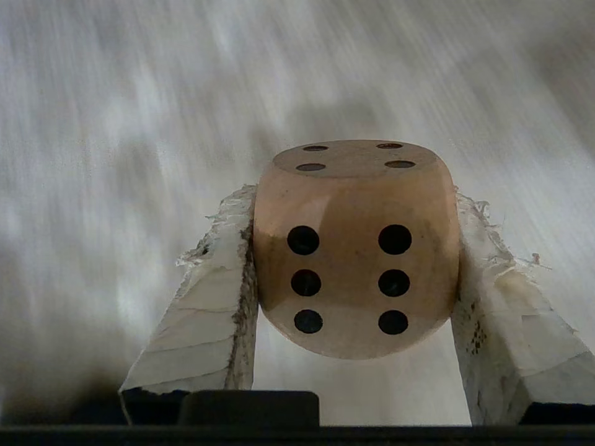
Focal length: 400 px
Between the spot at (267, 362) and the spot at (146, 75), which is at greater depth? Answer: The spot at (267, 362).
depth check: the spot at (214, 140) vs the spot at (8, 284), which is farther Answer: The spot at (8, 284).
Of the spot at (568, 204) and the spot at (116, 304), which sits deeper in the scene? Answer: The spot at (116, 304).
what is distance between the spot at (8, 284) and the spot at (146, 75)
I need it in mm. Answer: Roughly 255 mm.
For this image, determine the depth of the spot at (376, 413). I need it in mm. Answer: Roughly 323 mm.
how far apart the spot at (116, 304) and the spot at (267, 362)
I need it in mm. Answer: Roughly 132 mm.
